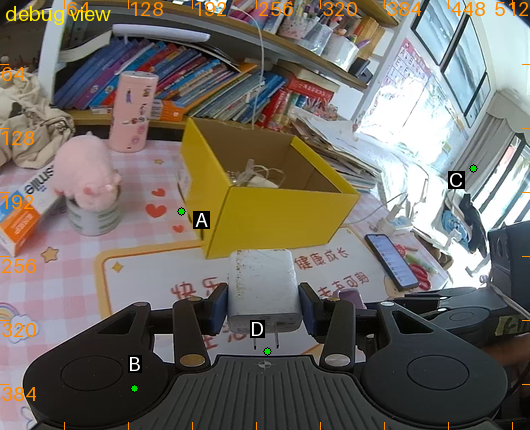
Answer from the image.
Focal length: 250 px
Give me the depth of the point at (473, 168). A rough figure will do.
approximately 104 in
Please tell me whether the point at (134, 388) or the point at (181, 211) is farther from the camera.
the point at (181, 211)
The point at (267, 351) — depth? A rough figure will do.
approximately 10 in
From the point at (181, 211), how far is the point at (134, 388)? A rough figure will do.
approximately 14 in
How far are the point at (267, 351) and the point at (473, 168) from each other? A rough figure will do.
approximately 158 in
